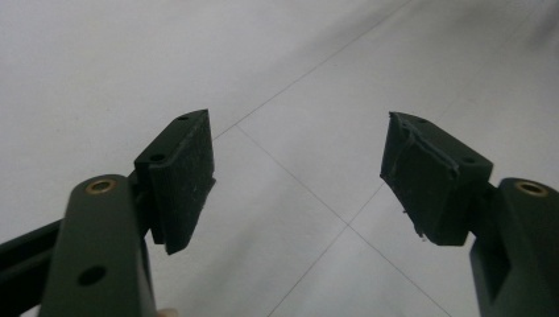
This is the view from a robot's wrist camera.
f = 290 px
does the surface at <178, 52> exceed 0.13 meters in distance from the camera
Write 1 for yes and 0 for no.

1

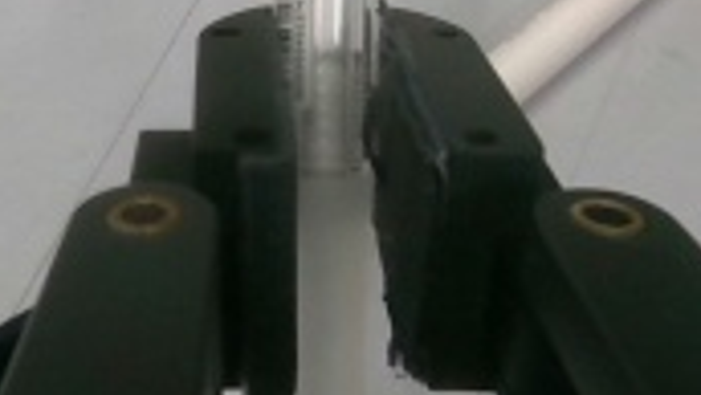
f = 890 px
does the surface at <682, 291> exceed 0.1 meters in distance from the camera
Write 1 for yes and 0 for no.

0

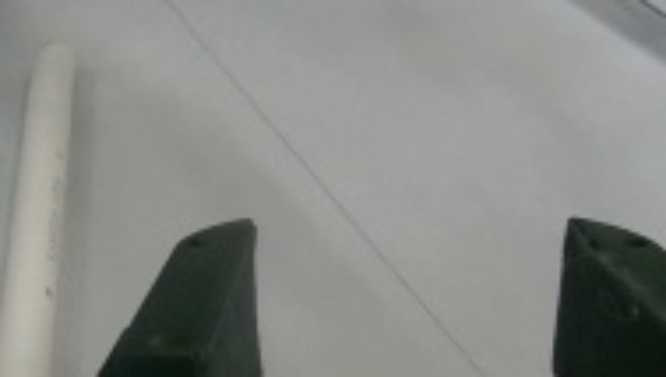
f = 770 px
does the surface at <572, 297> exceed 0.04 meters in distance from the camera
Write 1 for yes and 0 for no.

1

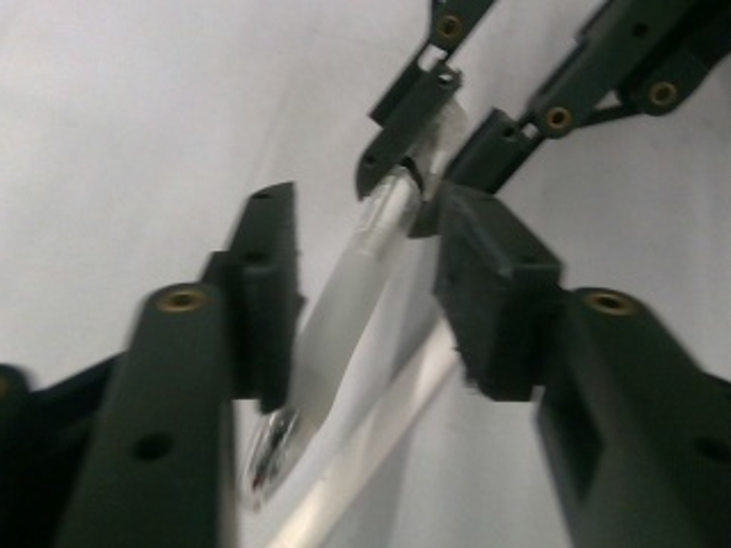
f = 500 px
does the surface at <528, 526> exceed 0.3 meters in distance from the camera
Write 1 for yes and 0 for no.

0

